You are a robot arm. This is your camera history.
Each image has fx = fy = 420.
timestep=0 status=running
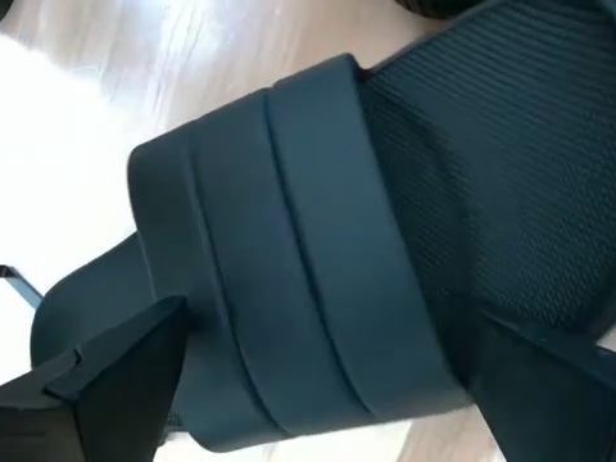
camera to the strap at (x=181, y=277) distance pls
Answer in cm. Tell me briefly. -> Roughly 11 cm.
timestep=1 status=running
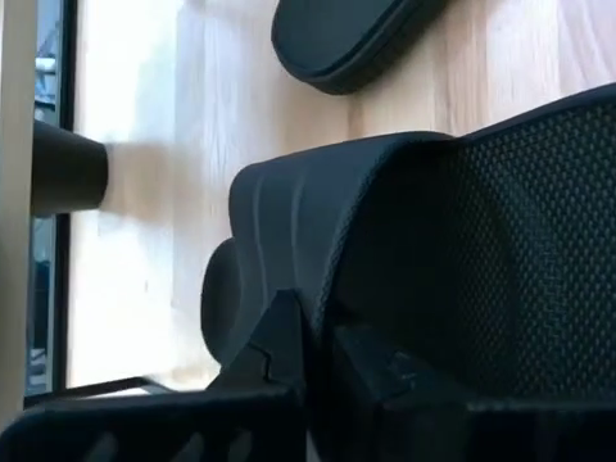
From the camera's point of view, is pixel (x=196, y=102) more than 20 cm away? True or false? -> true
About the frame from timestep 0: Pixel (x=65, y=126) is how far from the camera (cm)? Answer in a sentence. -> It's 26 cm away.
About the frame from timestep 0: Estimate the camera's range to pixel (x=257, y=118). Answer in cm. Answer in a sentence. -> I'd estimate 11 cm.
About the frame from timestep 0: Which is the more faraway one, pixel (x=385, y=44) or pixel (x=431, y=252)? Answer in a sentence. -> Pixel (x=385, y=44) is further.
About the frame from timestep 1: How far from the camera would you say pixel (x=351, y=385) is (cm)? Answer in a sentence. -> That's 7 cm.
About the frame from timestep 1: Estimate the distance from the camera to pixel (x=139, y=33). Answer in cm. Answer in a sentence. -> Pixel (x=139, y=33) sits about 40 cm away.
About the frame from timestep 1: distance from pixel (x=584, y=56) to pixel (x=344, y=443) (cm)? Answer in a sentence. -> I get 15 cm.
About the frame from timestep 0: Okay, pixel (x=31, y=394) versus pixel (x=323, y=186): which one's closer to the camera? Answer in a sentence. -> Pixel (x=31, y=394) is the nearer one.
